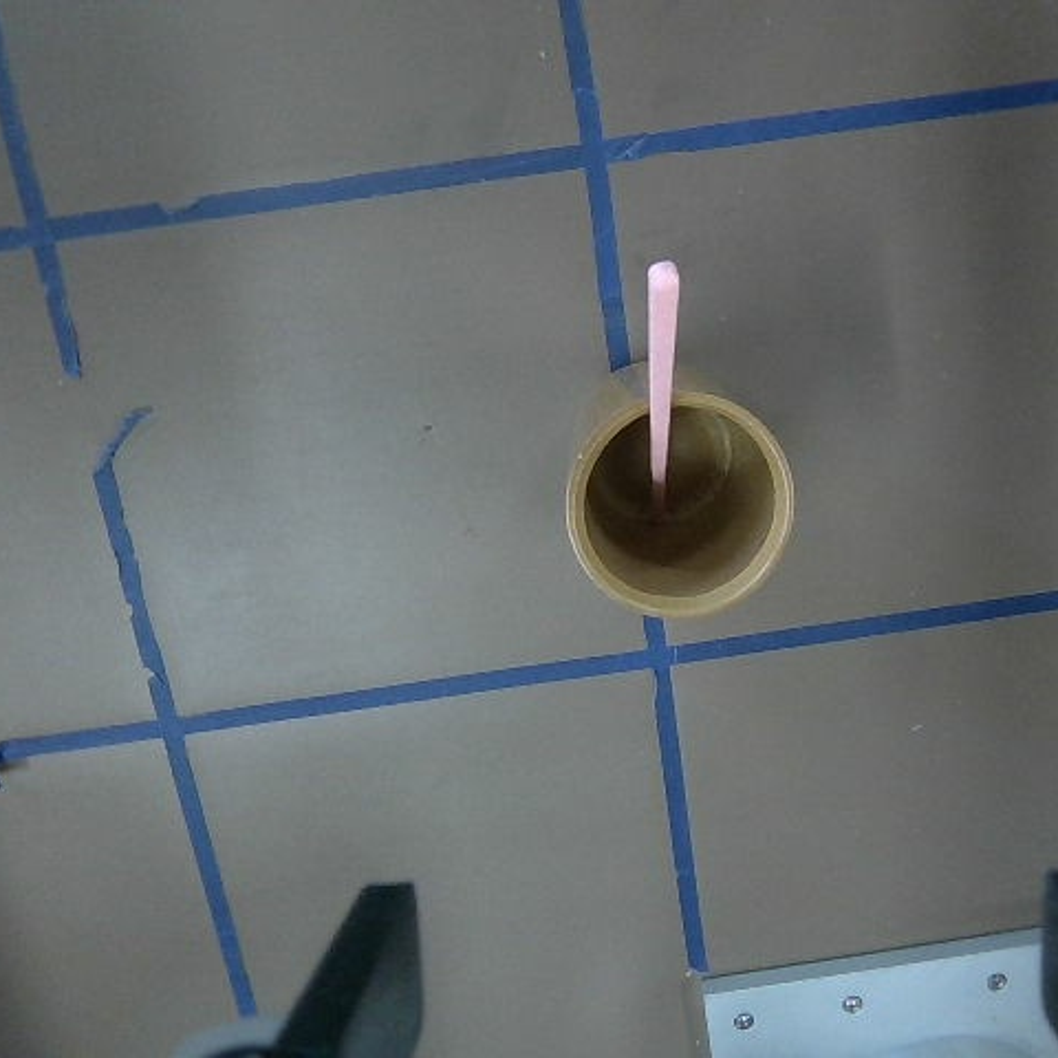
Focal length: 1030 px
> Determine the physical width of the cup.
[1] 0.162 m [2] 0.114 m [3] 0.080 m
3
